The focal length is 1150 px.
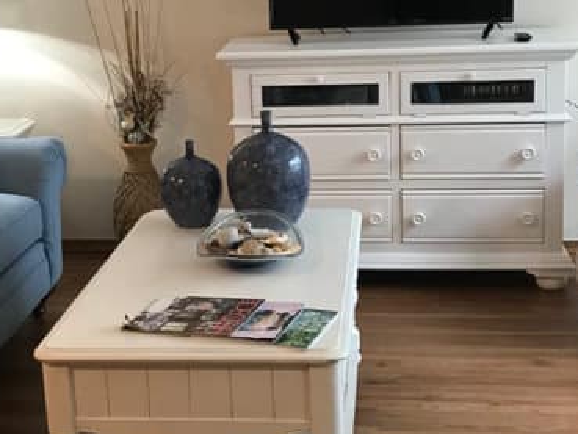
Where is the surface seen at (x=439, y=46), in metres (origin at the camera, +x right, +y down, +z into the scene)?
(0.51, -0.58, 3.91)

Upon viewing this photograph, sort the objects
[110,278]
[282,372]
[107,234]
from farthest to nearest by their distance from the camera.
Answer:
[107,234], [110,278], [282,372]

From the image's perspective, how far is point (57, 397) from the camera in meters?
2.34

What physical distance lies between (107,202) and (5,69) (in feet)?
2.22

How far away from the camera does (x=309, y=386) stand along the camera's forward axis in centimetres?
229

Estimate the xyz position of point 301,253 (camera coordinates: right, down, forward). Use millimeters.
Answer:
(30, 88, 2824)

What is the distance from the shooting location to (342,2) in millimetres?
4055

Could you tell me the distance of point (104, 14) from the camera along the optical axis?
14.7 ft

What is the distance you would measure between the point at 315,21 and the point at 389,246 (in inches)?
33.0

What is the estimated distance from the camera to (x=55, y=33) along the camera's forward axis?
14.8ft

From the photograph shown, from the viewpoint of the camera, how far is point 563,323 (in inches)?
147

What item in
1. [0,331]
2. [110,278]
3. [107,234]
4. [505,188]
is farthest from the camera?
[107,234]

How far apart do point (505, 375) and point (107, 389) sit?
1.40m

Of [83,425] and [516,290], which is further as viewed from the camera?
[516,290]

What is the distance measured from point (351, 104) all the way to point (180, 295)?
1.55 m

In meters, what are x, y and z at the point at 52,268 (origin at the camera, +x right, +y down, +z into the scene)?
(-0.77, 0.17, 3.75)

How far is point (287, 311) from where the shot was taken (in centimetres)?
247

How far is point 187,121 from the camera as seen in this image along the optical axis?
456 cm

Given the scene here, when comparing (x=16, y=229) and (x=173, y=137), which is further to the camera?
(x=173, y=137)

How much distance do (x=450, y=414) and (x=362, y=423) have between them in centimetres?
24

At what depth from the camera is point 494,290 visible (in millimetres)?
4073

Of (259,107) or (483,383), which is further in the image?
(259,107)

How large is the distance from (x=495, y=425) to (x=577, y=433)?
7.9 inches
